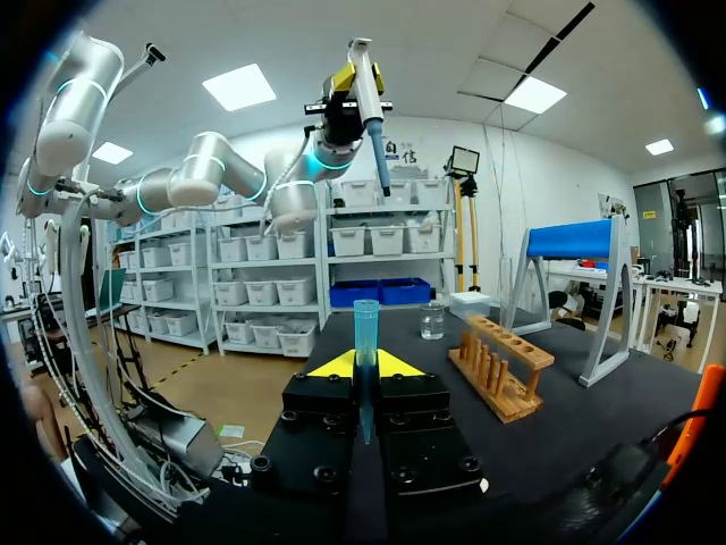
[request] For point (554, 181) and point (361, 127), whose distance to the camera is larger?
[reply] Point (554, 181)
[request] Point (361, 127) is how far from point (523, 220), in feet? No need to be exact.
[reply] 10 feet
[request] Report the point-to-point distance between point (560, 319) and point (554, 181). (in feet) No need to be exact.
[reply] 7 feet
